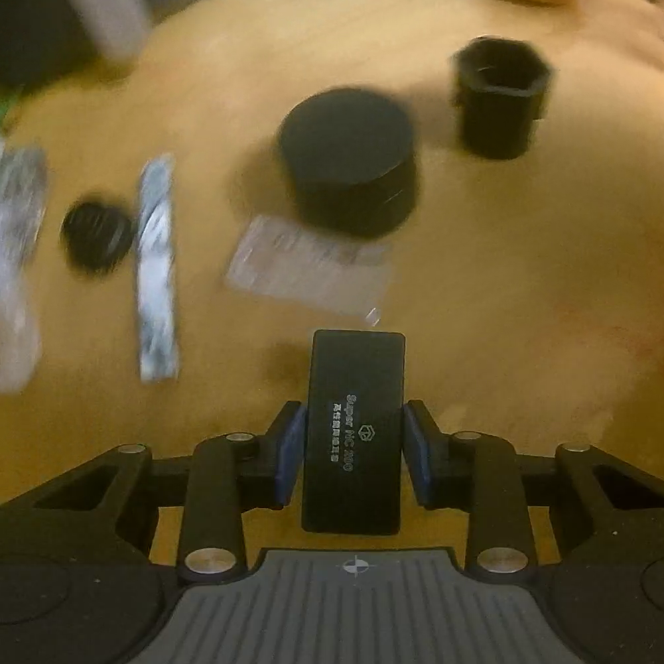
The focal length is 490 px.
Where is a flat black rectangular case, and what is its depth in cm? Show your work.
Pixel: (357, 391)
Endpoints: (350, 534), (357, 330)
Span in the image = sqrt((357 - 350)^2 + (534 - 330)^2) = 204 px
Actual span ≈ 6.4 cm
Distance from the camera = focal length * actual span / span in the image = 490 * 6.4 / 204 = 15.4 cm
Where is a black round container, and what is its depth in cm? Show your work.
Pixel: (347, 158)
Endpoints: (285, 165), (416, 160)
Span in the image = sqrt((416 - 285)^2 + (165 - 160)^2) = 131 px
Actual span ≈ 5.1 cm
Distance from the camera = focal length * actual span / span in the image = 490 * 5.1 / 131 = 19.1 cm
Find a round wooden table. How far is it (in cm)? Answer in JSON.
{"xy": [592, 258], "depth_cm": 20.0}
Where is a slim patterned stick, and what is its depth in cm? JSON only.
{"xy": [158, 265], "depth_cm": 21.4}
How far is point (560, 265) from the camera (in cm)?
20.1
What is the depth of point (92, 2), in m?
0.224
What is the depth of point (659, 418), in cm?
16.8
